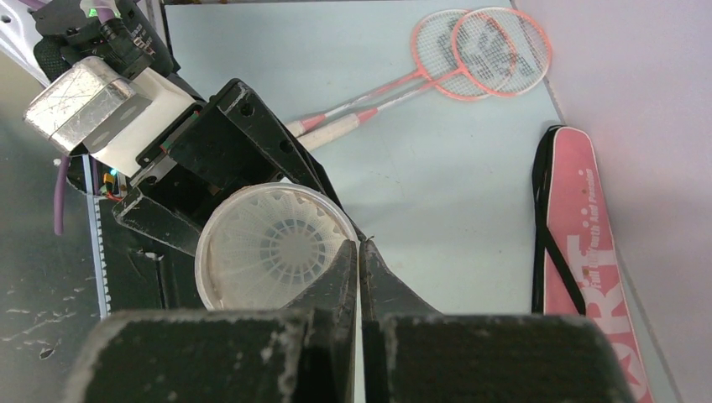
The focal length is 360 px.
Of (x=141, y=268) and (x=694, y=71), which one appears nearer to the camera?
(x=141, y=268)

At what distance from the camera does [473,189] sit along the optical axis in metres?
0.643

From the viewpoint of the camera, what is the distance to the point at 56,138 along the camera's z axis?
6.09 inches

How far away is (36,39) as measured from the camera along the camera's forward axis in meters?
0.272

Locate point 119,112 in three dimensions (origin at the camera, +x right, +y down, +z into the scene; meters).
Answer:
(-0.113, -0.042, 0.169)

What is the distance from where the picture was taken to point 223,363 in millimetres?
32

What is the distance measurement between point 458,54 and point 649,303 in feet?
1.957

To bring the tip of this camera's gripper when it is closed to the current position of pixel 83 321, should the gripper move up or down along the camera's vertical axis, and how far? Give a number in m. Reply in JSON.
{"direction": "down", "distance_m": 0.128}

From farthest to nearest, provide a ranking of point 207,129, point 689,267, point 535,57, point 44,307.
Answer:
point 535,57
point 689,267
point 44,307
point 207,129

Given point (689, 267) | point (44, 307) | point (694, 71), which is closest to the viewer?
point (44, 307)

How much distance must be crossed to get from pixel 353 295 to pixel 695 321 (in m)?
0.792

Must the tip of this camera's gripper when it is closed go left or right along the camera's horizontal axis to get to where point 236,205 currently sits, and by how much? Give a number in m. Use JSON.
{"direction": "left", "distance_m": 0.051}

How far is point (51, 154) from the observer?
480 millimetres

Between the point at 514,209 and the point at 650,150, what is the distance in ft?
0.818

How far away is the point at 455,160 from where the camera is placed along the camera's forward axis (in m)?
0.649

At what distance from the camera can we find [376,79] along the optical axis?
0.650 metres

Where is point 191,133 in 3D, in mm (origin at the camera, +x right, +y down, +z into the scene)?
(-96, -40, 206)

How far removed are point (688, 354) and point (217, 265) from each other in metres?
0.829

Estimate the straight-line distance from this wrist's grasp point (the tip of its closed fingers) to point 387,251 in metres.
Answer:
0.426

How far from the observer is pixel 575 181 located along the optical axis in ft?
2.226

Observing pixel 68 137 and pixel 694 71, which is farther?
pixel 694 71

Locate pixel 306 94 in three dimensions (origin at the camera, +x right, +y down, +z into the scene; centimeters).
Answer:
(-8.8, -18.0, 60.6)

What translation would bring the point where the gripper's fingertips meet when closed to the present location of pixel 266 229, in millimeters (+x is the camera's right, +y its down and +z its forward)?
(-40, -6, 8)

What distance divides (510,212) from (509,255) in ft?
0.258

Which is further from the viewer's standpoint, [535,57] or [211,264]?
[535,57]

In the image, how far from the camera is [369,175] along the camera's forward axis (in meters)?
0.597

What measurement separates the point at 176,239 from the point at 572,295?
638mm
